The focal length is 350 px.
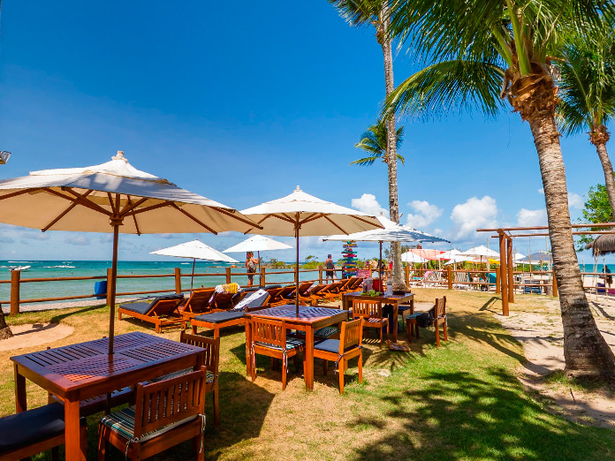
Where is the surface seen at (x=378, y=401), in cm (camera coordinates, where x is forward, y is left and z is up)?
(391, -88, -206)

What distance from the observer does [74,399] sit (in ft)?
7.61

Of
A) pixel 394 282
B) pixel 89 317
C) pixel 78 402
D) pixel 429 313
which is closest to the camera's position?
pixel 78 402

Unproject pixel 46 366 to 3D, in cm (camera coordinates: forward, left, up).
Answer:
(280, 199, -107)

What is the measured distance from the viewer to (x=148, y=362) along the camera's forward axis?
2.85 m

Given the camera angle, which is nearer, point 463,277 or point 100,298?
point 100,298

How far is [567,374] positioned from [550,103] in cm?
375

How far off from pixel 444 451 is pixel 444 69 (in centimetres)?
591

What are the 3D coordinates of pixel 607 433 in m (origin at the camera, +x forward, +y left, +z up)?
(2.95, -2.93, -1.98)

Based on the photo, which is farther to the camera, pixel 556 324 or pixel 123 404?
pixel 556 324

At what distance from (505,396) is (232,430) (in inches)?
125

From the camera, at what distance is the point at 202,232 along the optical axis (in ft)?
15.4

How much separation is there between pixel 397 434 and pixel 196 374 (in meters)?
2.03

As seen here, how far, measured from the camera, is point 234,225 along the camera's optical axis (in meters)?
4.63

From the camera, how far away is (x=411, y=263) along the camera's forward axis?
29179 mm

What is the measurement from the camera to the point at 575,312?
428cm

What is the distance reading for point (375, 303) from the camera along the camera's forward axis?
249 inches

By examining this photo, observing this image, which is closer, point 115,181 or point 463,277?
point 115,181

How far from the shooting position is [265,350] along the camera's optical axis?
15.1ft

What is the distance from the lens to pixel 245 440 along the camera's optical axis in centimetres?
318

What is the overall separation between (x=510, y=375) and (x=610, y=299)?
11851 millimetres

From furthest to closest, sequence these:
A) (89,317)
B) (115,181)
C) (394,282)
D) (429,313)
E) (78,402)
(394,282)
(89,317)
(429,313)
(115,181)
(78,402)

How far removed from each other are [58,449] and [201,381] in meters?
1.59
